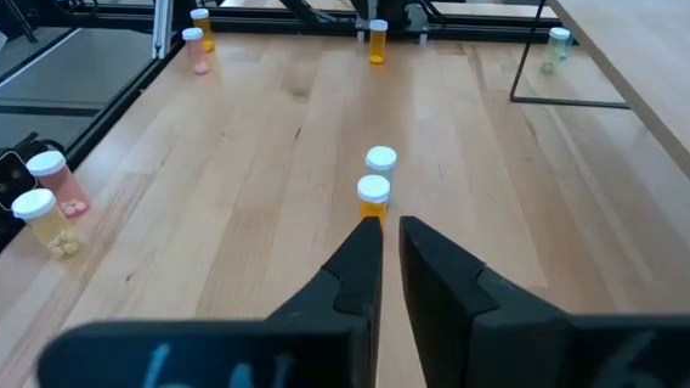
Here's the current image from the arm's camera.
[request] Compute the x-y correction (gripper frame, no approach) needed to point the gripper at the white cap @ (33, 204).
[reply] The sideways and vertical offset from the gripper's axis to the white cap @ (33, 204) is 26.4 centimetres to the left and 7.7 centimetres down.
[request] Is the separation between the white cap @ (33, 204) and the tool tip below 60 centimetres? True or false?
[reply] True
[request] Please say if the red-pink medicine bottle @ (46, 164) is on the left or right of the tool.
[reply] Hmm, left.
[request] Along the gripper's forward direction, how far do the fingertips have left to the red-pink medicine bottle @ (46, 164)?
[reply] Approx. 21.6 centimetres.
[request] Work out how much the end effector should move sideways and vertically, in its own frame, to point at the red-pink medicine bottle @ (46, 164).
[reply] It's 28.3 centimetres to the left and 6.0 centimetres down in the gripper's frame.
